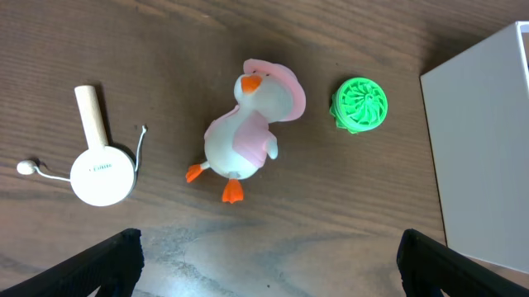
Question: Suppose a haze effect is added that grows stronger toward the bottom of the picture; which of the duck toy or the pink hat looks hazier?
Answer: the duck toy

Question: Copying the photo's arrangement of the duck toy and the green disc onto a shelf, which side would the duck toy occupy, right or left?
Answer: left

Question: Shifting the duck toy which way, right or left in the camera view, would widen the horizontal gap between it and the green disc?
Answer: left

